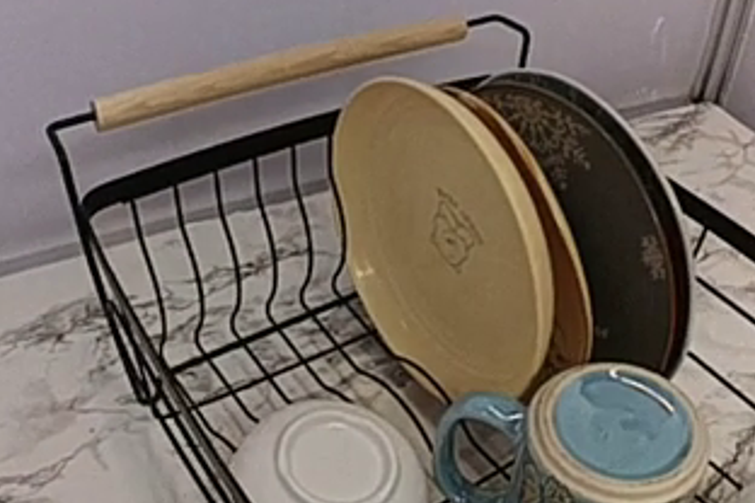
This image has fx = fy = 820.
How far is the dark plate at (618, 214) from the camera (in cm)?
45.1
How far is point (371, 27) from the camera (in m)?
0.667
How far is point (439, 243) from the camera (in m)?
0.484
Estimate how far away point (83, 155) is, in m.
0.576
